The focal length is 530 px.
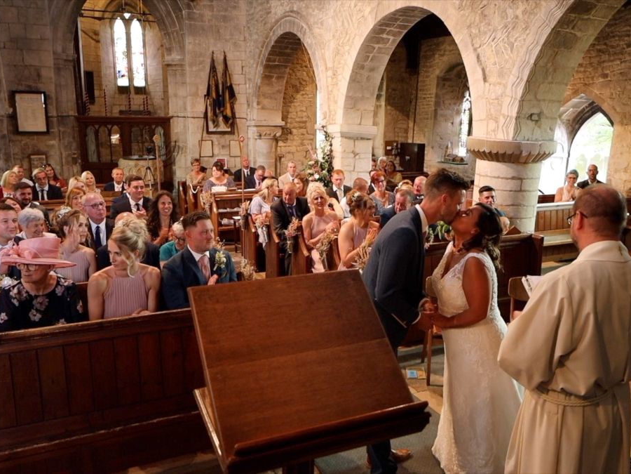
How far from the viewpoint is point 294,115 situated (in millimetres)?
16159

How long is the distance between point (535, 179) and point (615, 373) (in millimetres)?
4898

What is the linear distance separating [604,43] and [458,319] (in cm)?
1072

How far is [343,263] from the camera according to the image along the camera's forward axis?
513cm

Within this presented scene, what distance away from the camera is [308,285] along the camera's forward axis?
209 centimetres

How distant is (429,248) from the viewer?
5346 millimetres

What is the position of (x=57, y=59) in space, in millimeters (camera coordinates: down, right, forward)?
(-4718, -6849, 14439)

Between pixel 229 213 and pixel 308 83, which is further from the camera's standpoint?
pixel 308 83

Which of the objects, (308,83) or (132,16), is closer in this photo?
(308,83)

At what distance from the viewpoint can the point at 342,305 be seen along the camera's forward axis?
6.83 ft

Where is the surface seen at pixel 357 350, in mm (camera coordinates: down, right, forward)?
(431, 162, 1990)

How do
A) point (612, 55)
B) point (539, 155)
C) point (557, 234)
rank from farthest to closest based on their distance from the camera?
1. point (612, 55)
2. point (557, 234)
3. point (539, 155)

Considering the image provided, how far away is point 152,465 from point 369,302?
2335 millimetres

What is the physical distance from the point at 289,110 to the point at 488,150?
10351mm

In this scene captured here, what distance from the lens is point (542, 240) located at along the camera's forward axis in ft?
19.1

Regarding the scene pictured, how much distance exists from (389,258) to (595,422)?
1.28 m

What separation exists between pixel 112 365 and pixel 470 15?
5998 millimetres

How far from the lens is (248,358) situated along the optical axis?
183 cm

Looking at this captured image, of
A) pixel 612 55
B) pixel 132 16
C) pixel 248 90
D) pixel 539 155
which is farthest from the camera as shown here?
pixel 132 16

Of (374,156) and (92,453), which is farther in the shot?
(374,156)

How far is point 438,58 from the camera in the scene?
15528 mm

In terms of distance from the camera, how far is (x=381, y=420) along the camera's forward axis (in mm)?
1784

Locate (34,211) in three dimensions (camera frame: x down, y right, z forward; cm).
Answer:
(-22, -242, 469)
